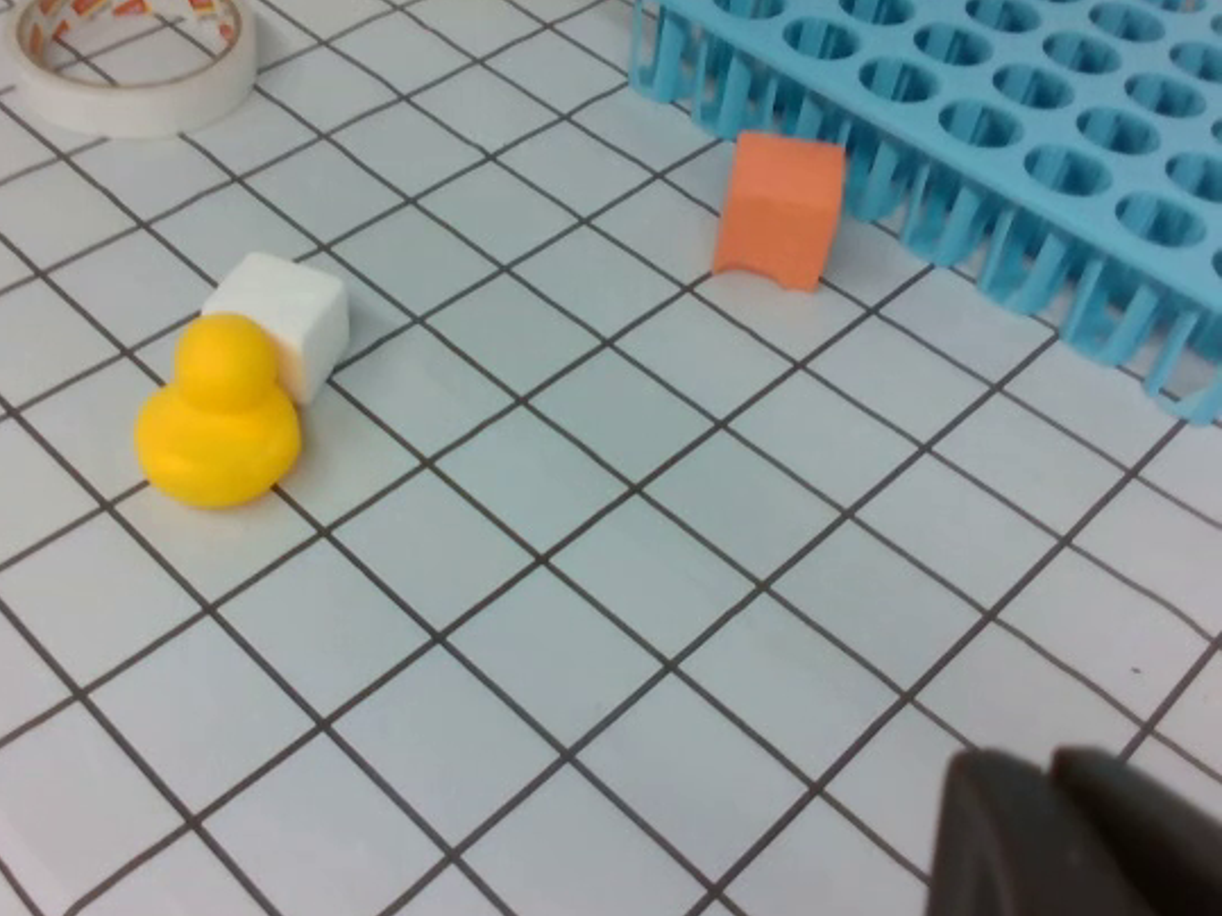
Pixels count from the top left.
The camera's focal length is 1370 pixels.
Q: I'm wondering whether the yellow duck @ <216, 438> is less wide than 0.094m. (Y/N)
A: Y
